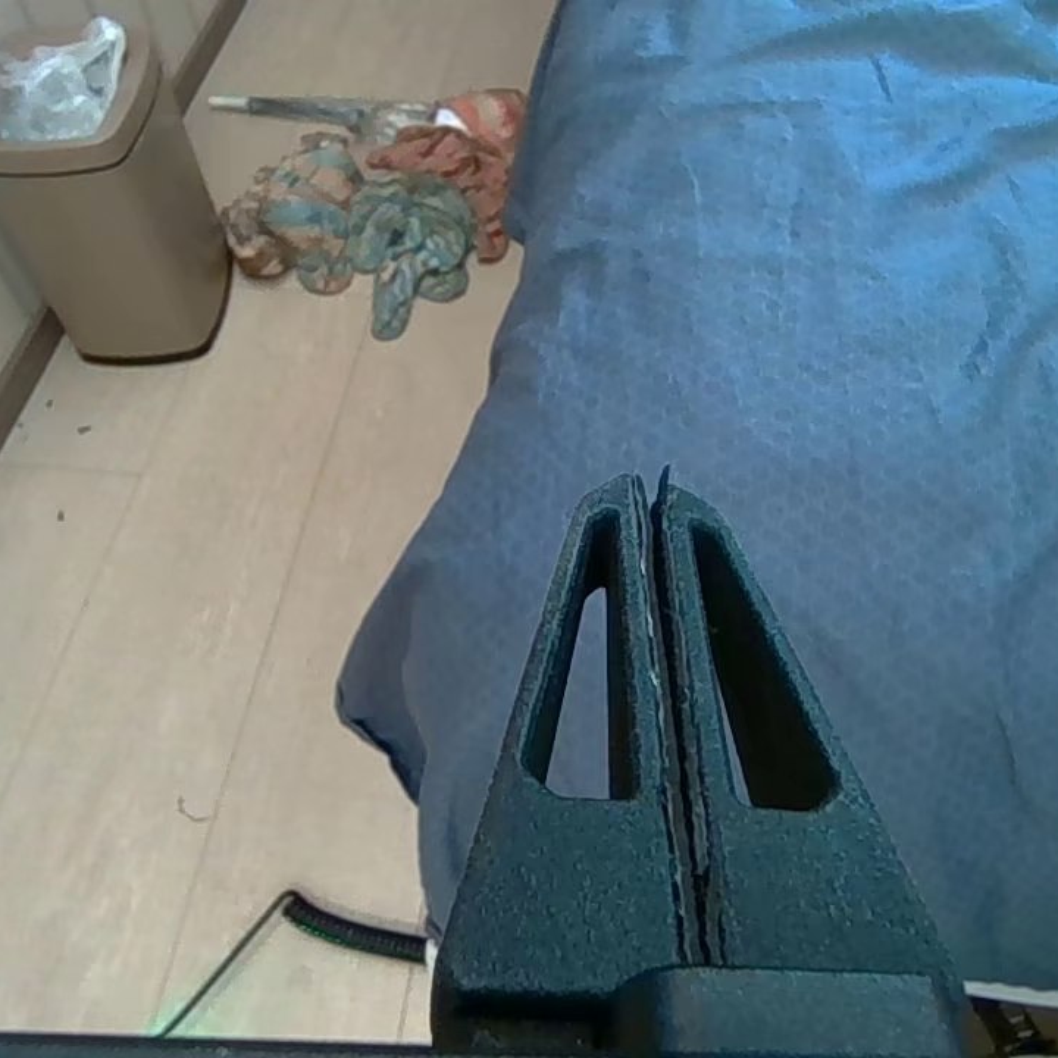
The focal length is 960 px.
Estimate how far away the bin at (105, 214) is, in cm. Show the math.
Actual size ≈ 22.0 cm
Edges: (21, 251), (200, 174)
Size in pixels = sqrt((200 - 21)^2 + (251 - 174)^2) = 195 px
Distance from the camera = focal length * actual size / size in pixels = 960 * 22.0 / 195 = 108.3 cm
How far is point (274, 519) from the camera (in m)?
1.043
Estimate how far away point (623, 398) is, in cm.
35.7
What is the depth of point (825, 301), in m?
0.364
